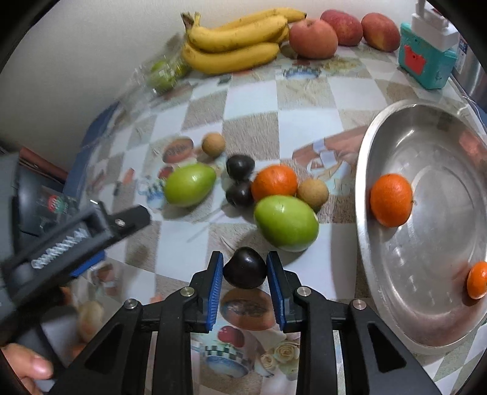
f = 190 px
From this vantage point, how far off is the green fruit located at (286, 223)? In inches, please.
4.2 in

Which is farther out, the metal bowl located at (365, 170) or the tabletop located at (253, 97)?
the tabletop

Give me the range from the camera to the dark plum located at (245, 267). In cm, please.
11.1 cm

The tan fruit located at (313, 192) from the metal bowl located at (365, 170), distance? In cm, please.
4.4 cm

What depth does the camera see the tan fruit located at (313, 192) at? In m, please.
0.130 m

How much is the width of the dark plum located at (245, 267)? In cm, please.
2.6 cm

